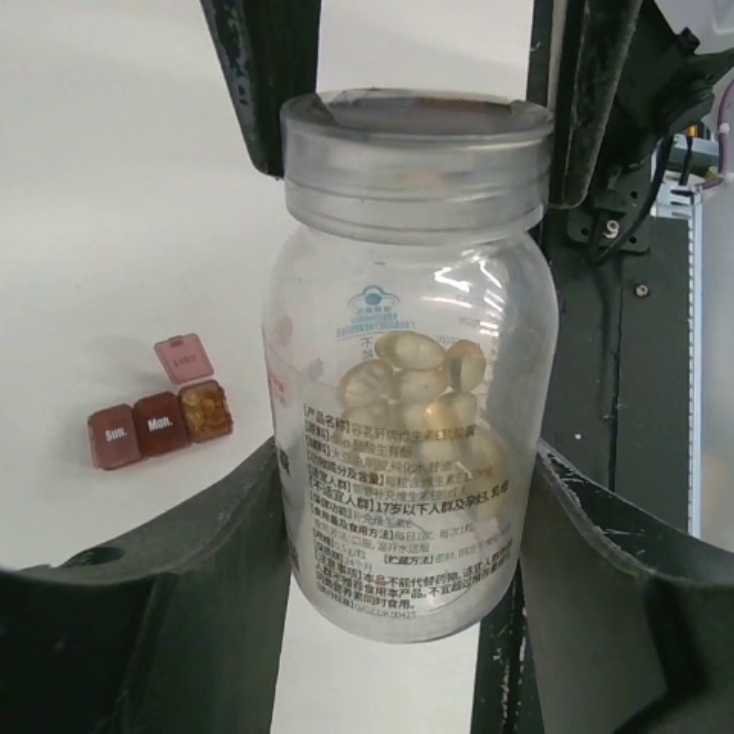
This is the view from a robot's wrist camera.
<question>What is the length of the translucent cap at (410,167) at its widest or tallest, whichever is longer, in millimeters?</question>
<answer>39 mm</answer>
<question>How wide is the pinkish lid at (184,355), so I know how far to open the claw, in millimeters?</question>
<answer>28 mm</answer>
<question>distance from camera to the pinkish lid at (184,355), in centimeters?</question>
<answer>37.9 cm</answer>
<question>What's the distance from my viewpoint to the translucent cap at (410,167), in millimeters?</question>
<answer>76 mm</answer>
